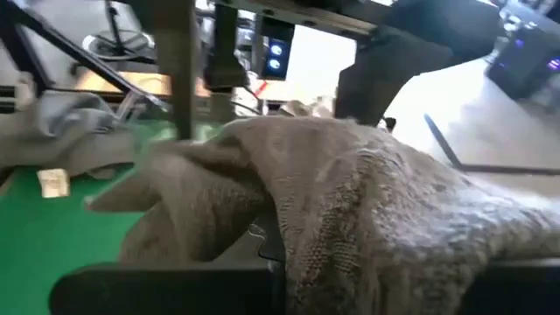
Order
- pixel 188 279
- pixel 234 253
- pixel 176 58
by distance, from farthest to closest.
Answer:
pixel 176 58 → pixel 234 253 → pixel 188 279

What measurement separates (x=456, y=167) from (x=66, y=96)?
2318 millimetres

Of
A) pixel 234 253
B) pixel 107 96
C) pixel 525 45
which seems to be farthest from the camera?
pixel 525 45

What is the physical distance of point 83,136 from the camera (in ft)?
1.671

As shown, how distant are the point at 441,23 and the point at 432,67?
0.80 inches

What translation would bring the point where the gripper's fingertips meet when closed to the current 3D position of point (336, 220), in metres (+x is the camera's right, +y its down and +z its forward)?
(0.002, -0.005, -0.046)

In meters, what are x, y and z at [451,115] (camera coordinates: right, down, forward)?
(1.593, -0.394, 2.602)

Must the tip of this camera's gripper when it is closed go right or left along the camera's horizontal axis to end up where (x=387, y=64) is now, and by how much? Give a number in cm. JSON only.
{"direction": "right", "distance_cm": 4.1}

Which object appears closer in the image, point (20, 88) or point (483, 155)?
point (20, 88)

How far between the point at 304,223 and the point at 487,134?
3.005 meters

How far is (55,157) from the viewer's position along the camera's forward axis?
482 mm

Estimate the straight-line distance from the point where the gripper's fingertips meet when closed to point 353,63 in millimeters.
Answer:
81

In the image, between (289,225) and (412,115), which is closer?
(289,225)

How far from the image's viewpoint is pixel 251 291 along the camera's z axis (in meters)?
0.035

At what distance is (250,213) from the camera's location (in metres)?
0.093

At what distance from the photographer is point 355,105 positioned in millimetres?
145

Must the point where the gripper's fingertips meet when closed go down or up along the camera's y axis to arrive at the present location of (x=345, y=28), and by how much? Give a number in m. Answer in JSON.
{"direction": "up", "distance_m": 0.082}

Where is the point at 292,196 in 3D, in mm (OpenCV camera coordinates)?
(4, 10, 74)

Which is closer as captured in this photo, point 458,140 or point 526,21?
point 458,140

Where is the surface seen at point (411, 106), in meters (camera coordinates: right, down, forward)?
(1.230, -0.478, 2.629)

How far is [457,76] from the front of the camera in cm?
319.4

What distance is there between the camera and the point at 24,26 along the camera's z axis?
1.642 feet

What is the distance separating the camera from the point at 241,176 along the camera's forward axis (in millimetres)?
97

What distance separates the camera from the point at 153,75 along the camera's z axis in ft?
2.570

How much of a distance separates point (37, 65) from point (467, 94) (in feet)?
11.255

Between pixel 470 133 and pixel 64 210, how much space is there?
2.816m

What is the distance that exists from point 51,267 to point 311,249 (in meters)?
0.511
